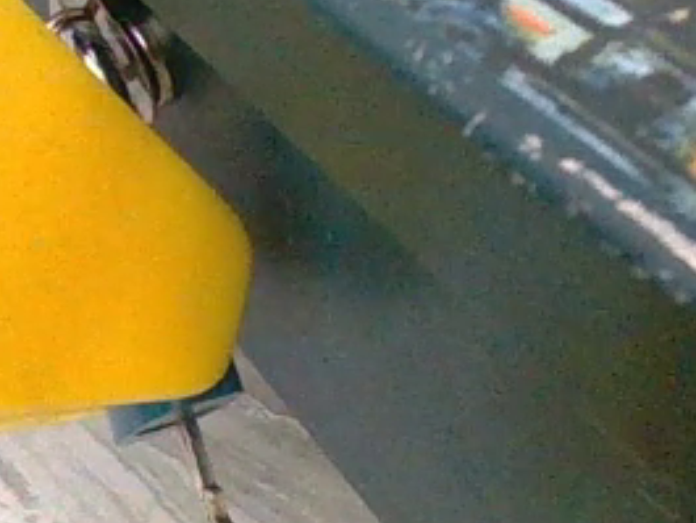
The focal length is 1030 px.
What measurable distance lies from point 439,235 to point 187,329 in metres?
0.03

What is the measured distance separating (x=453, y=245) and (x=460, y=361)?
21 millimetres

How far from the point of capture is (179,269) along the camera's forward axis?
84 millimetres

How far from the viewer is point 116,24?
10.3 centimetres

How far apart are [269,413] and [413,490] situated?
5.6cm

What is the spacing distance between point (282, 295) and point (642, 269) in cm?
6.7

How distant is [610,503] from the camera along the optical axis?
79 mm

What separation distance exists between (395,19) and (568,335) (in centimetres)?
2.2

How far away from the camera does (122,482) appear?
0.17 m

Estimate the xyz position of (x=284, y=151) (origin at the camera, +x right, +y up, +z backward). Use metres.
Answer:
(-0.006, 0.010, -0.093)

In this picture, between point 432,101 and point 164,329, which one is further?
point 164,329

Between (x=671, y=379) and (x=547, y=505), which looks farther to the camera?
(x=547, y=505)

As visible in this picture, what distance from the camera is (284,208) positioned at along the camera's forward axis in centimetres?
10.1

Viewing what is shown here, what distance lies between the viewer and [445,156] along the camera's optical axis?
6.3 cm

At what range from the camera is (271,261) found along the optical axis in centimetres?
11.3

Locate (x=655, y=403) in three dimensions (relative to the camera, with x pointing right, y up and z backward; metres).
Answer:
(0.017, -0.008, -0.060)

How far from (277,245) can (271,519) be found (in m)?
0.07

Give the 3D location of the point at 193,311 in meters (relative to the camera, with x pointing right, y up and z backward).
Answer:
(-0.013, -0.004, -0.086)

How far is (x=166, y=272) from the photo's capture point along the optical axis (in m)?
0.08

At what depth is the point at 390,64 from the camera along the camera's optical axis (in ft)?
0.21

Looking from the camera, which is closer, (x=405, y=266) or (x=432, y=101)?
(x=432, y=101)
